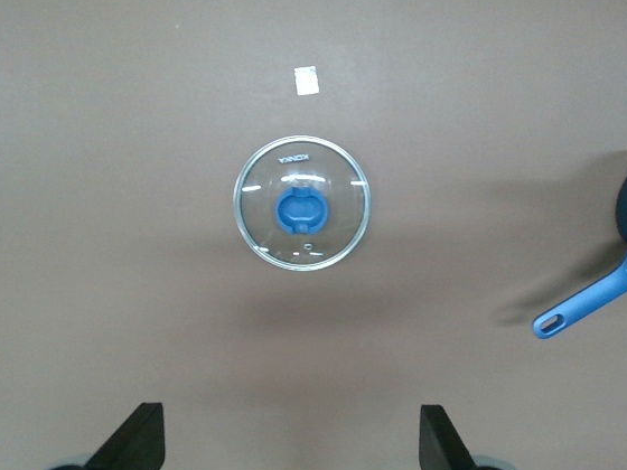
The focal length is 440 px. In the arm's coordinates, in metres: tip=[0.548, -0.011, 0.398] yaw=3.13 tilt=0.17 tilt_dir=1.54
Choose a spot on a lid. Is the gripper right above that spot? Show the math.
Lid: at (301, 193)
Going straight down, the gripper lands at: (312, 225)
Offset right in the image ≈ -0.011 m
Offset up in the image ≈ 0.038 m
Image right, in the arm's axes = (cos(yaw), sin(yaw)) = (cos(3.13), sin(3.13)) = (-1.000, 0.012)
Image up, in the arm's axes = (-sin(yaw), cos(yaw)) = (-0.012, -1.000)
Move = offset right × image right + offset up × image up = -0.011 × (-1.000, 0.012) + 0.038 × (-0.012, -1.000) = (0.011, -0.038) m
New position = tip + move = (0.548, -0.011) + (0.011, -0.038) = (0.559, -0.049) m
Distance to move = √(0.011² + (-0.038)²) = 0.040 m
Lined up (within 0.02 m)? 0.040 ≥ 0.02, so no
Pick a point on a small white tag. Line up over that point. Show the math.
Small white tag: at (307, 75)
Going straight down, the gripper lands at: (312, 225)
Offset right in the image ≈ -0.004 m
Offset up in the image ≈ 0.171 m
Image right, in the arm's axes = (cos(yaw), sin(yaw)) = (cos(3.13), sin(3.13)) = (-1.000, 0.012)
Image up, in the arm's axes = (-sin(yaw), cos(yaw)) = (-0.012, -1.000)
Move = offset right × image right + offset up × image up = -0.004 × (-1.000, 0.012) + 0.171 × (-0.012, -1.000) = (0.002, -0.171) m
New position = tip + move = (0.548, -0.011) + (0.002, -0.171) = (0.550, -0.182) m
Distance to move = √(0.002² + (-0.171)²) = 0.171 m
Already lined up (within 0.02 m)? 0.171 ≥ 0.02, so no
